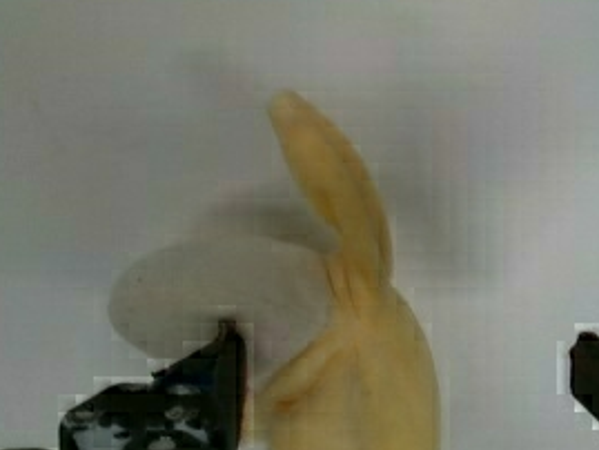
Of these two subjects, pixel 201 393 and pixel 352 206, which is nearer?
pixel 201 393

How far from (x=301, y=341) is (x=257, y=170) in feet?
0.173

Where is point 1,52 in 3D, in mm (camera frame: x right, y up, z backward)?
(-88, 51, -200)

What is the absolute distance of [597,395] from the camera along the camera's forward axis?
154mm

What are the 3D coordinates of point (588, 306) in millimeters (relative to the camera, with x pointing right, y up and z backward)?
(83, -23, -201)

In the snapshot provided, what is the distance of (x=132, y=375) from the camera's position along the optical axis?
0.196 metres

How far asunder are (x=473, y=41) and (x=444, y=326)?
0.083 m

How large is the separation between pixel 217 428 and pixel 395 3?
0.138m

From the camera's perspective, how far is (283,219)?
204mm

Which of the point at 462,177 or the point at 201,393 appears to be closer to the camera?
the point at 201,393

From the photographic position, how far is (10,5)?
19.9 cm

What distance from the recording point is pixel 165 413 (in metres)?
0.112

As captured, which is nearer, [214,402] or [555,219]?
[214,402]

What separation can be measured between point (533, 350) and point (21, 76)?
16.9 cm

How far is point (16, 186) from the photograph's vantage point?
0.200 m

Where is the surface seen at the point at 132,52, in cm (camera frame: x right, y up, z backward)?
(-4.9, 5.1, -20.0)

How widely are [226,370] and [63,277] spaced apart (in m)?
0.087

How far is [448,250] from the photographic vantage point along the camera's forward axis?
202 mm

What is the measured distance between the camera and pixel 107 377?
19.6cm

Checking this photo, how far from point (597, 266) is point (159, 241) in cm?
12.7

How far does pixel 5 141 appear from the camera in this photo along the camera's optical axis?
201 mm
